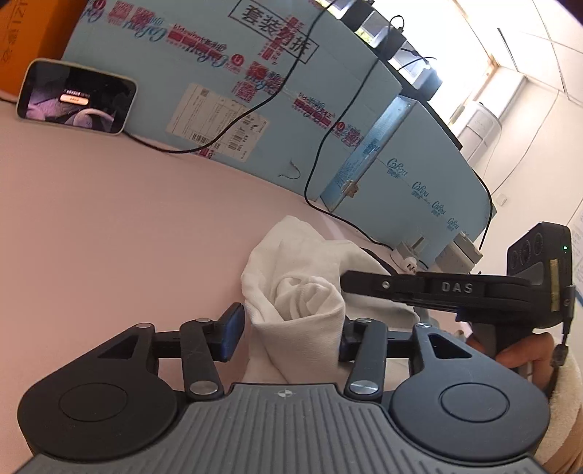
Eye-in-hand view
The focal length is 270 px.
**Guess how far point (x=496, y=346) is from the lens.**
About 152 millimeters

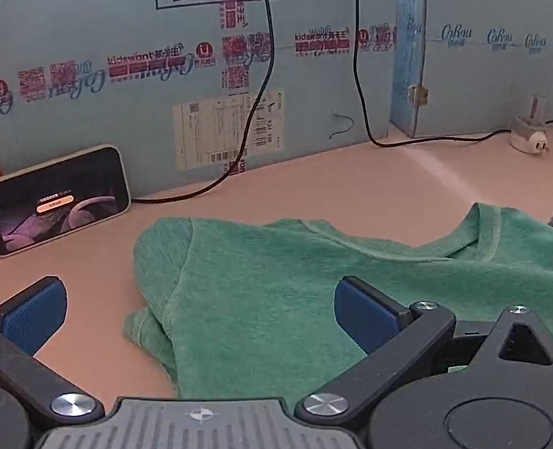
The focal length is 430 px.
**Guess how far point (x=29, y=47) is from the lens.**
About 301 millimeters

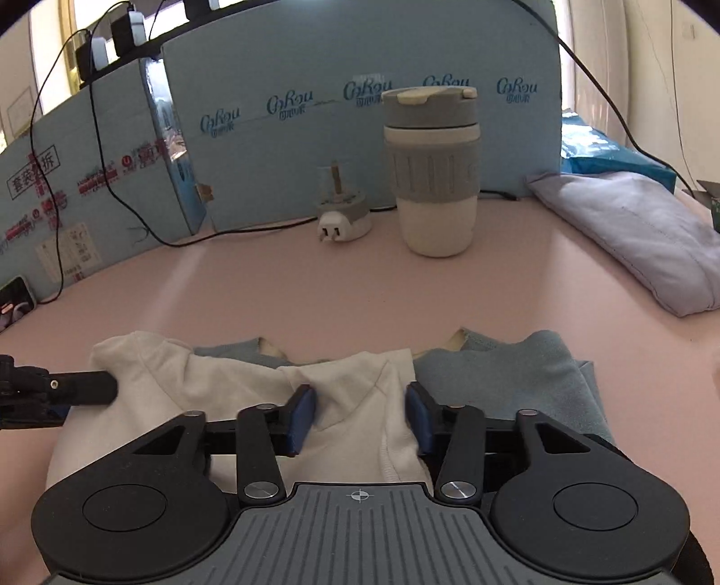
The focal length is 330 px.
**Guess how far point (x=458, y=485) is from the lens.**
About 60 millimeters

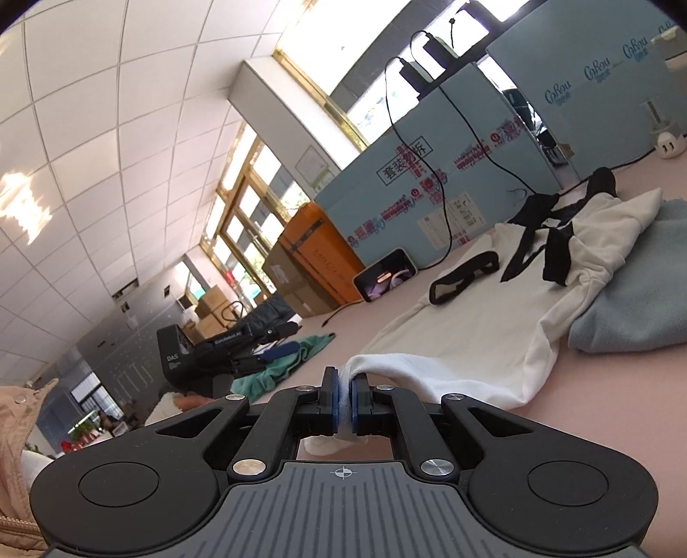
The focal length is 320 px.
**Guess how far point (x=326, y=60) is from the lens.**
About 2884 millimeters

